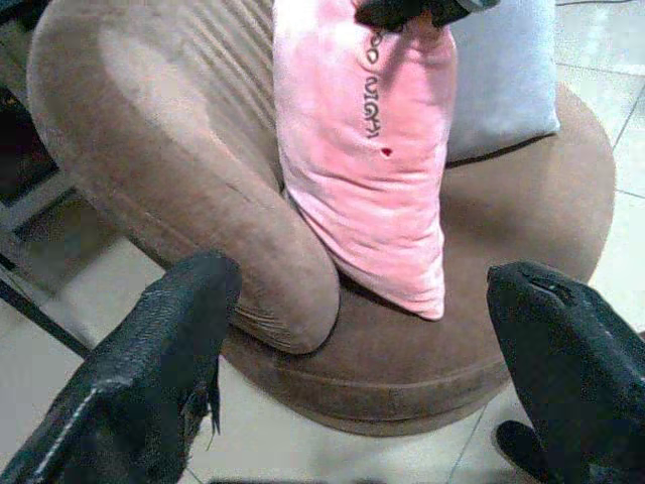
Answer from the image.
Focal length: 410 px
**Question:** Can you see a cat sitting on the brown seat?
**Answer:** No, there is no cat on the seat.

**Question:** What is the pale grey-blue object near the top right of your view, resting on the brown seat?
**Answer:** It is a pale grey-blue pillow.

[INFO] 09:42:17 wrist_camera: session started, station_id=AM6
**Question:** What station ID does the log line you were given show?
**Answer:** The station ID is AM6.

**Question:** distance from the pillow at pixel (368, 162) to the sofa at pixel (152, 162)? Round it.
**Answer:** 0.20 meters

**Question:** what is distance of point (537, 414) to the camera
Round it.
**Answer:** 0.08 meters

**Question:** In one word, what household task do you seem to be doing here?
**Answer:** Tidying

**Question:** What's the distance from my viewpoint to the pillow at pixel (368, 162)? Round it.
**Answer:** 0.41 meters

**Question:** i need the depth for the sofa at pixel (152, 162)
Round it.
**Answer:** 0.38 meters

